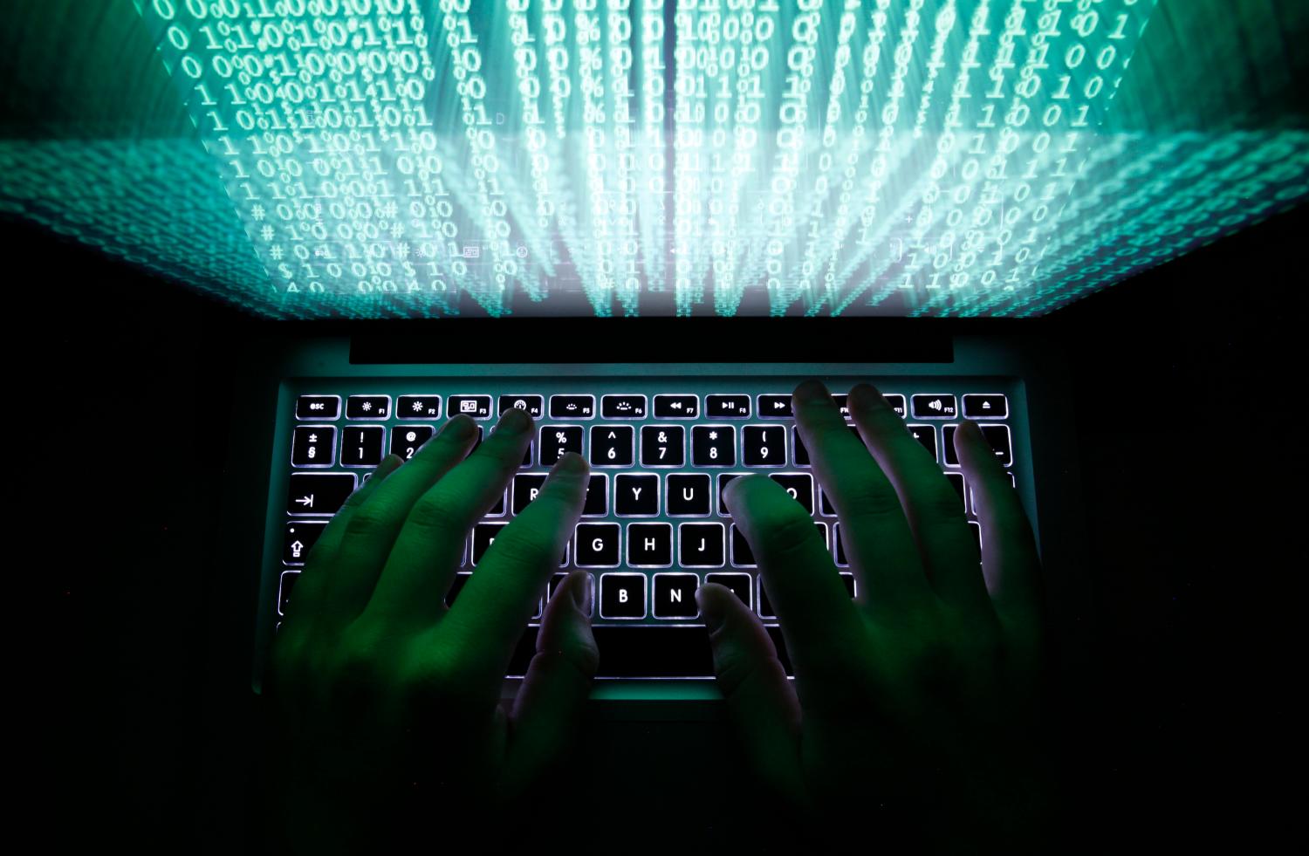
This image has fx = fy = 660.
How far off is the backlit keyboard at (628, 487) from whoever took this picture (cm)? Answer: The backlit keyboard at (628, 487) has a depth from the camera of 24.6 cm.
What's the z-distance of the function key row from the camera (cm)? Answer: The distance between the lens and the function key row is 25.2 cm.
what is distance of the spot at (788, 352) to the camera
Give it in cm. Answer: Seen from the camera, the spot at (788, 352) lies at a depth of 25.8 cm.
Camera distance of the spot at (1075, 304) (cm)? Answer: The camera is separated from the spot at (1075, 304) by 25.8 cm.
distance from camera to the spot at (1259, 509) (cm)? Answer: The spot at (1259, 509) lies at roughly 24.3 cm from the camera.
Range to the spot at (13, 361) (cm)? Answer: The estimated depth of the spot at (13, 361) from the camera is 22.4 cm.
How far would I have to move to get from the spot at (788, 352) to the backlit keyboard at (628, 487) in a straight line (cm)? Answer: The distance of the spot at (788, 352) from the backlit keyboard at (628, 487) is about 8.1 cm.
